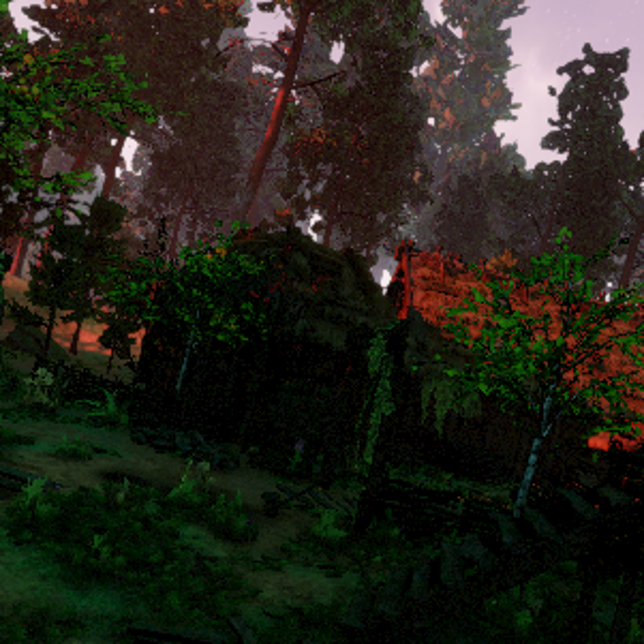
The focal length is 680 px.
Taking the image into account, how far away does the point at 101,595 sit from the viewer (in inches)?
268

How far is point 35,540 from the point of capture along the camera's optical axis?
7736mm

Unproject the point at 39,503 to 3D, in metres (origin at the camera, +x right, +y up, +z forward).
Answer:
(-3.32, -2.18, 8.24)

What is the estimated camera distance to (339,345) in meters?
19.9

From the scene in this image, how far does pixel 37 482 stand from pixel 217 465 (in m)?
6.49

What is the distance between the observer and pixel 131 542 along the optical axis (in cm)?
807

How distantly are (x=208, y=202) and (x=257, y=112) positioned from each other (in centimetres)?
1494

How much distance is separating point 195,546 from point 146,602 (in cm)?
171

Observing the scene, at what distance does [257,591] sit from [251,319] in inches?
428

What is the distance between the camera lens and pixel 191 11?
6377 centimetres

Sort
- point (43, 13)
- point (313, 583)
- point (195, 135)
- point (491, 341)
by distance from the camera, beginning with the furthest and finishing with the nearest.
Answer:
1. point (195, 135)
2. point (43, 13)
3. point (491, 341)
4. point (313, 583)

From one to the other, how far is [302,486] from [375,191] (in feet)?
161

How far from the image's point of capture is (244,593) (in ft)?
24.0

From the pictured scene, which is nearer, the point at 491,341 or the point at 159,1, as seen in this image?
the point at 491,341

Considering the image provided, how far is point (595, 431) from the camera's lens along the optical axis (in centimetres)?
1006

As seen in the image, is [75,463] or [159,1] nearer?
[75,463]

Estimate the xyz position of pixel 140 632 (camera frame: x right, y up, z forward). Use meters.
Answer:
(-1.53, -2.65, 5.80)

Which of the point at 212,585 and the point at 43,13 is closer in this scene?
the point at 212,585

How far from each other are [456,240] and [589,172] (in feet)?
44.7

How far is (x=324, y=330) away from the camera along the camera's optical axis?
64.1ft

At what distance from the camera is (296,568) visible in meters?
8.67

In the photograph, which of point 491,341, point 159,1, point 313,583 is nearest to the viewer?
point 313,583

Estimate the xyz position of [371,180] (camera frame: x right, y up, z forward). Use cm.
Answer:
(440, 1195, 5924)
